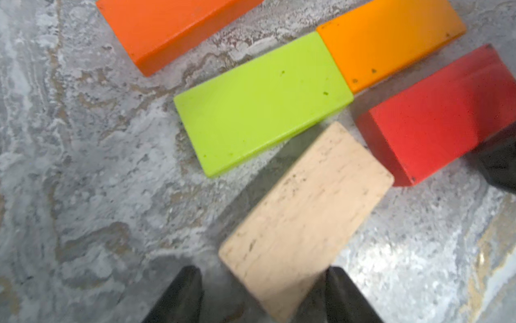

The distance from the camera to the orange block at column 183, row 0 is 91 mm.
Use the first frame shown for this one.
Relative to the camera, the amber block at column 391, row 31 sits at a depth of 94 mm.
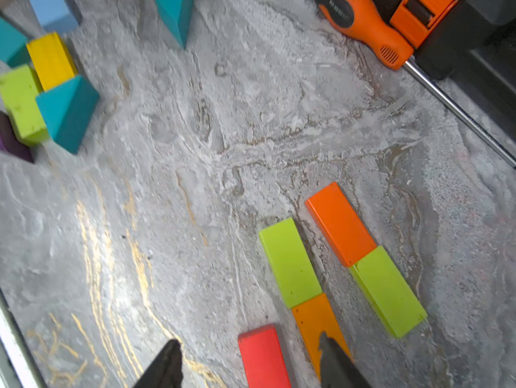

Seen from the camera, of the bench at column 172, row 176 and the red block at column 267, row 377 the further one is the bench.
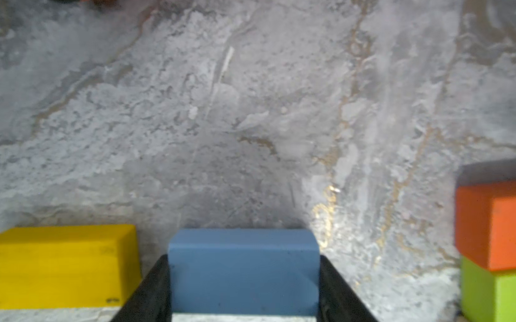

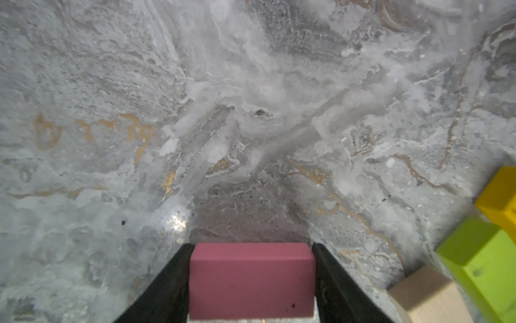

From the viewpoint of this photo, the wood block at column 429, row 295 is 92 mm away.
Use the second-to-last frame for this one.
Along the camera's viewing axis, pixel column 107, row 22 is 80 mm out.
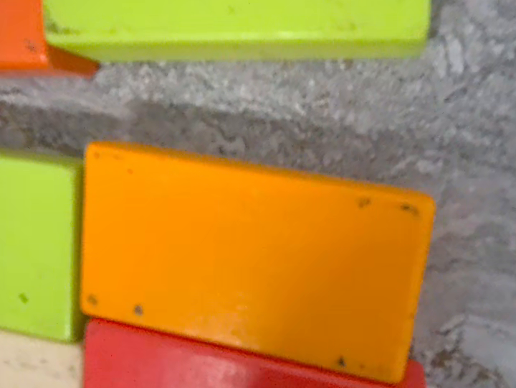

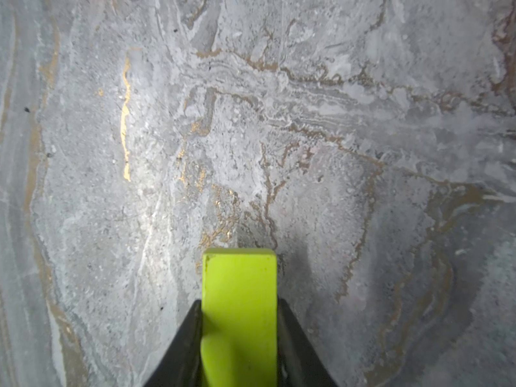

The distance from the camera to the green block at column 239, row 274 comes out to 82 mm.
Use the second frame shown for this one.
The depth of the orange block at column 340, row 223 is 219 mm.
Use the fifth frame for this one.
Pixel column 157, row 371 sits 84 mm from the camera.
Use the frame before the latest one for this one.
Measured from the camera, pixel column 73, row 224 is 87 mm away.
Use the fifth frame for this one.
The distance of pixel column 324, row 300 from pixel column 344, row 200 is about 15 mm.
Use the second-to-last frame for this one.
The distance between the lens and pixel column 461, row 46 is 81 mm.
